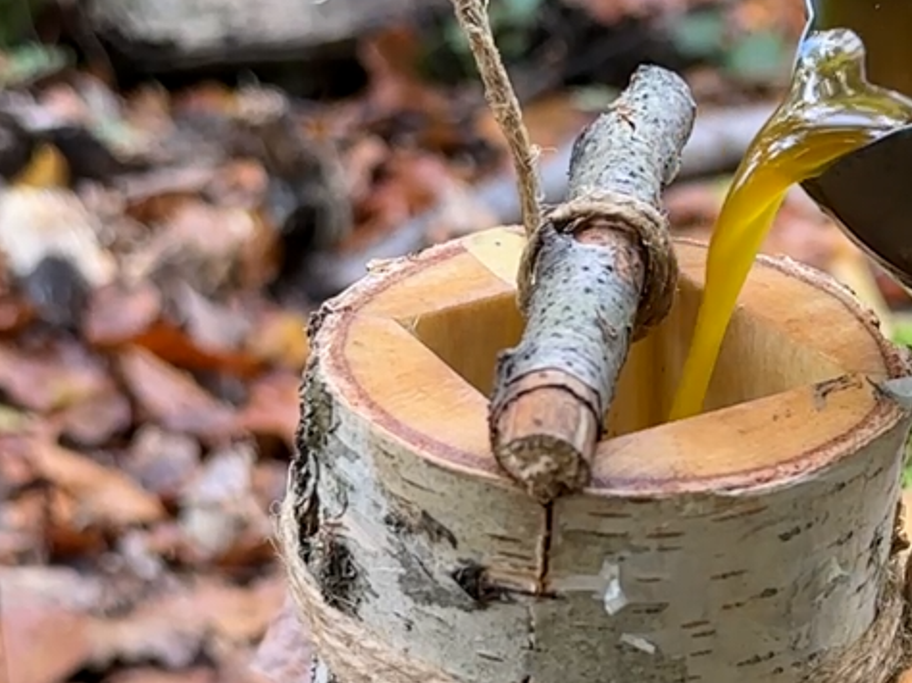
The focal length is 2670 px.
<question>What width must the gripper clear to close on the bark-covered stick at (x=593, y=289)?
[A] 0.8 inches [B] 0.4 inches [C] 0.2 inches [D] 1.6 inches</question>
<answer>A</answer>
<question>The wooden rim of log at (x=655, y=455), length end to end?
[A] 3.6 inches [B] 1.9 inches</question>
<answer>A</answer>
